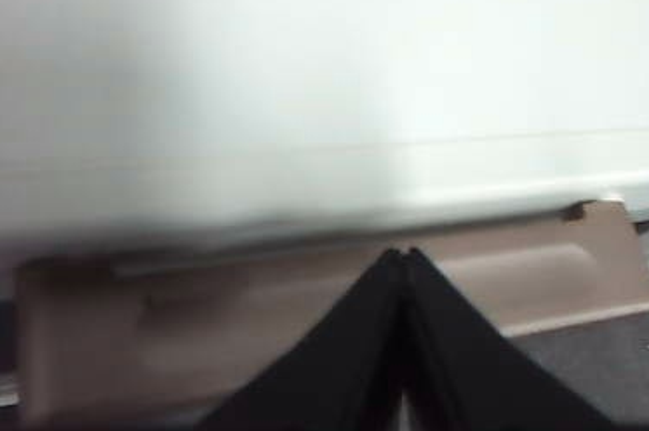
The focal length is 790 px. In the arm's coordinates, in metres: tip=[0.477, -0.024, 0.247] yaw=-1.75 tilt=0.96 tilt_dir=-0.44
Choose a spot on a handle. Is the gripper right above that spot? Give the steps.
Handle: pixel (235, 322)
Where the gripper would land: (357, 348)
Offset right in the image ≈ -0.021 m
Offset up in the image ≈ 0.004 m
Image right, in the arm's axes = (cos(yaw), sin(yaw)) = (cos(-1.75), sin(-1.75)) = (-0.178, -0.984)
Image up, in the arm's axes = (-sin(yaw), cos(yaw)) = (0.984, -0.178)
Move = offset right × image right + offset up × image up = -0.021 × (-0.178, -0.984) + 0.004 × (0.984, -0.178) = (0.008, 0.020) m
New position = tip + move = (0.477, -0.024) + (0.008, 0.020) = (0.485, -0.004) m
Distance to move = √(0.008² + 0.020²) = 0.022 m
Lined up (within 0.02 m)? 0.022 ≥ 0.02, so no
